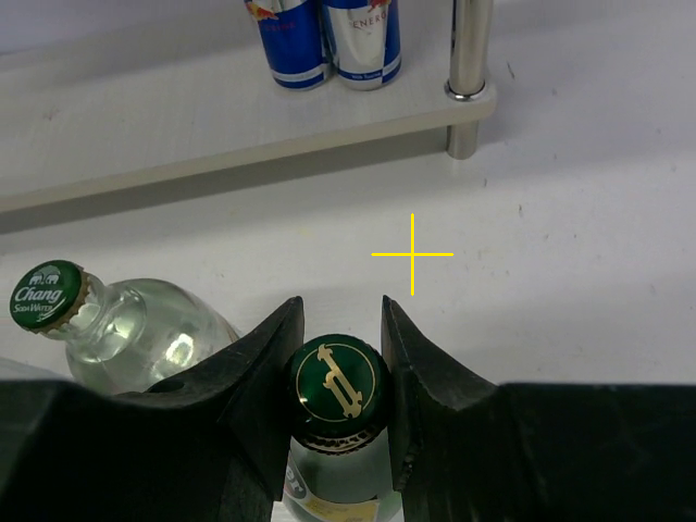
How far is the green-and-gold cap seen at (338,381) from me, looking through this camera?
It's 10.1 cm away.
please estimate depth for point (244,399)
Roughly 7.9 cm from the viewpoint.
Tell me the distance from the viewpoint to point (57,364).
It's 32.8 cm away.
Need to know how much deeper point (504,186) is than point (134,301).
Close to 16.0 cm.
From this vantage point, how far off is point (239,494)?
The depth is 7.9 cm.
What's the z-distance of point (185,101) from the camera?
The camera is 35.4 cm from point (185,101).
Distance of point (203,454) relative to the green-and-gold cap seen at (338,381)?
Straight line: 4.4 cm.
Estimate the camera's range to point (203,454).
Approximately 6.1 cm.
